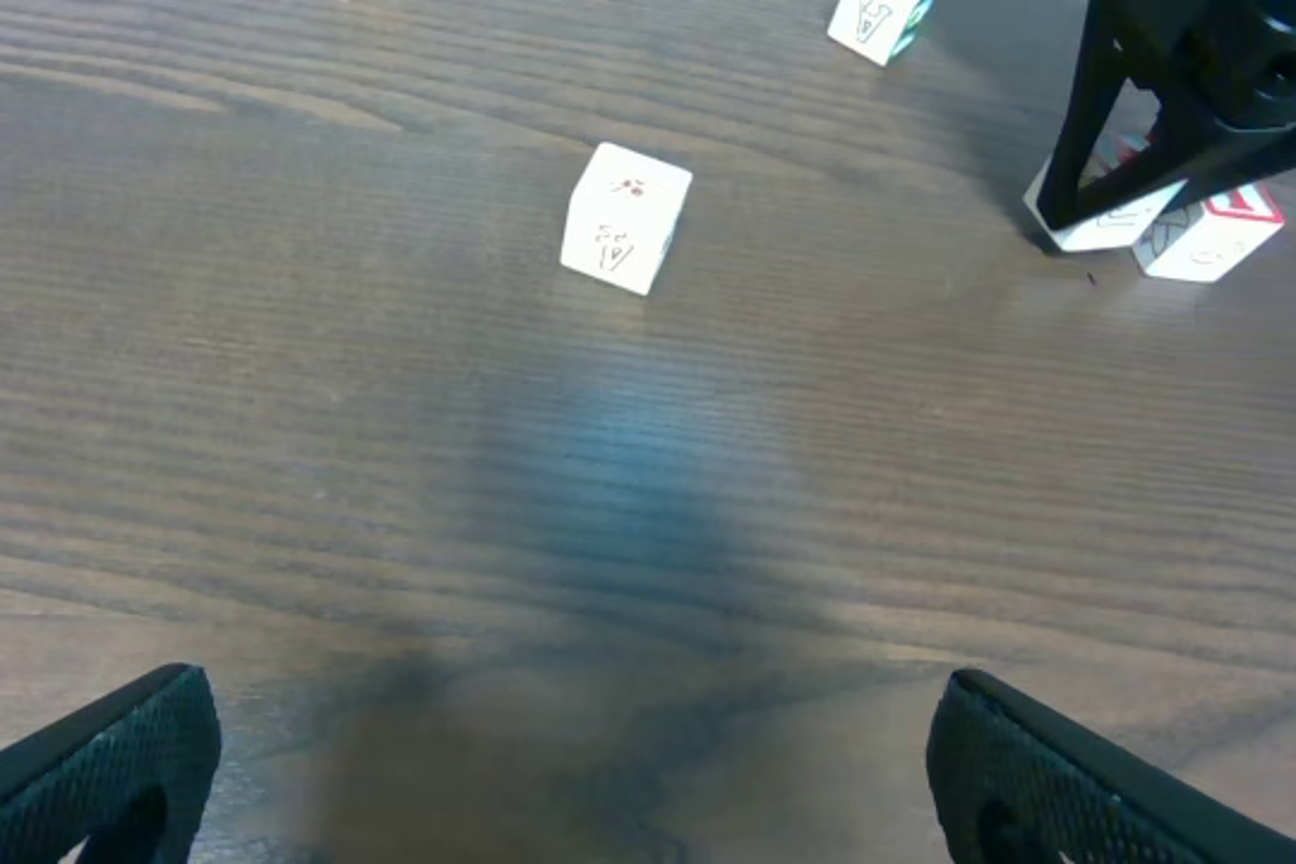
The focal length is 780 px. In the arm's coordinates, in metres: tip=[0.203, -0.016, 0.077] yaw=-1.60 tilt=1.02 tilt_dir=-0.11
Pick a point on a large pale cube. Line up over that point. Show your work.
Large pale cube: pixel (1114, 229)
Going straight down, the gripper lands at: (509, 803)
Offset right in the picture ~ 0.202 m
Offset up in the picture ~ 0.183 m
Picture right, in the arm's axes = (cos(yaw), sin(yaw)) = (cos(-1.60), sin(-1.60)) = (-0.029, -1.000)
Picture up, in the arm's axes = (-sin(yaw), cos(yaw)) = (1.000, -0.029)
Move = offset right * picture right + offset up * picture up = 0.202 * (-0.029, -1.000) + 0.183 * (1.000, -0.029) = (0.177, -0.207) m
Goal = tip + move = (0.203, -0.016) + (0.177, -0.207) = (0.380, -0.223) m
Length of the move = sqrt(0.177**2 + (-0.207)**2) = 0.272 m
Lined up before the move (within 0.02 m)? 0.272 >= 0.02, so no
